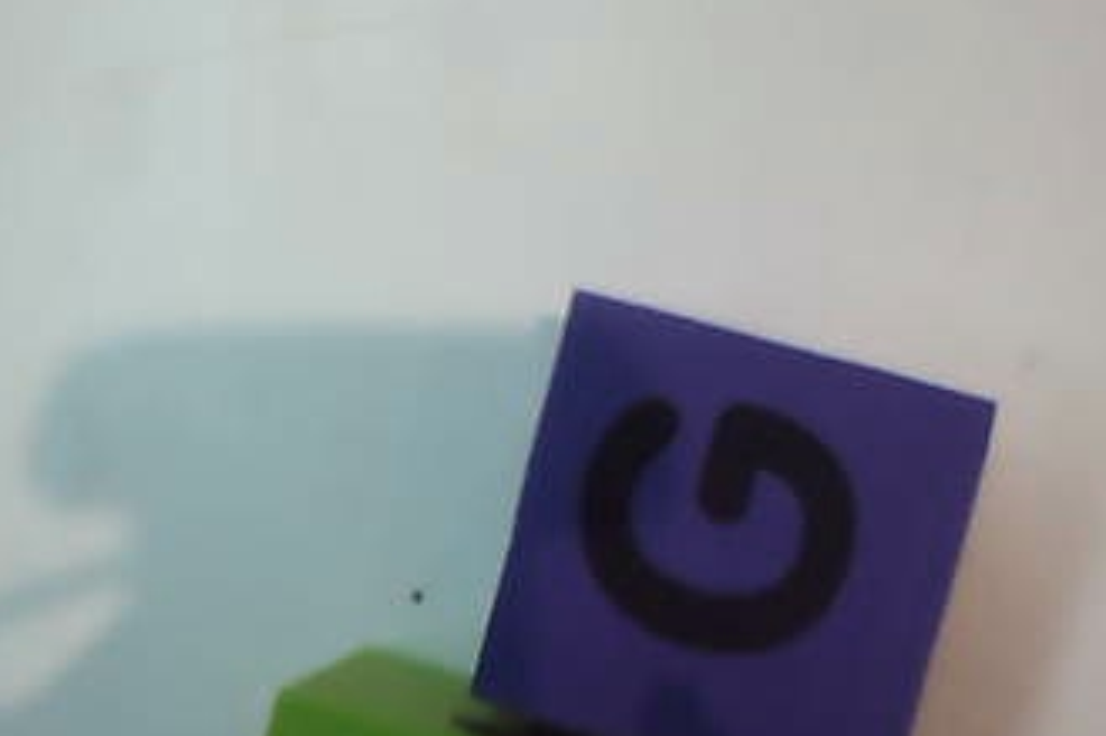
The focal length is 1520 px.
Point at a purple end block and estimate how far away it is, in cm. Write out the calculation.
Pixel: (747, 509)
Endpoints: (521, 502), (940, 614)
Apparent span = √((940 − 521)² + (614 − 502)²) = 434 px
Actual span ≈ 4.8 cm
Distance from the camera = focal length × actual span / apparent span = 1520 × 4.8 / 434 = 16.8 cm
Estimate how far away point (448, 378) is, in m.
0.232
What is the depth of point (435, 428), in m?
0.232
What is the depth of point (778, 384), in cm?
17.6
